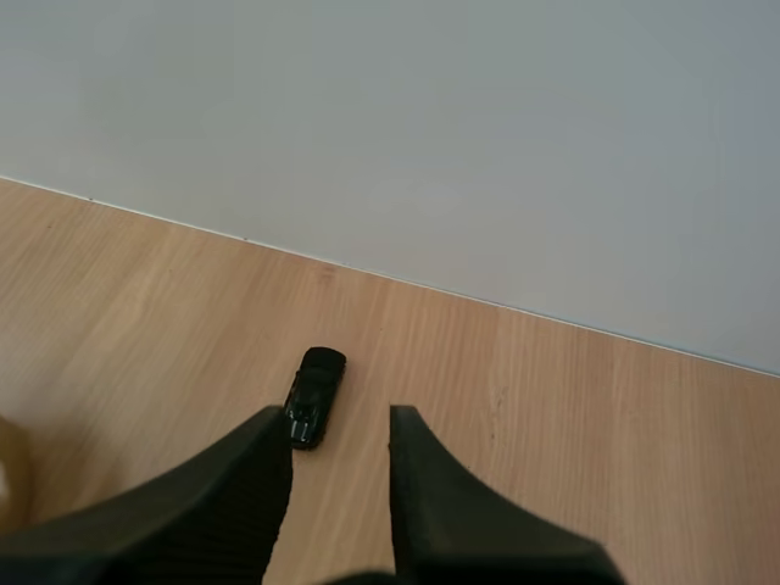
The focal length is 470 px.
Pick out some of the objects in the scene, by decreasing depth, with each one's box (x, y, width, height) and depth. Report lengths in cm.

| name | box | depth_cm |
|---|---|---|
| beige object | [0, 182, 780, 403] | 31.8 |
| black toy car | [285, 347, 61, 103] | 28.1 |

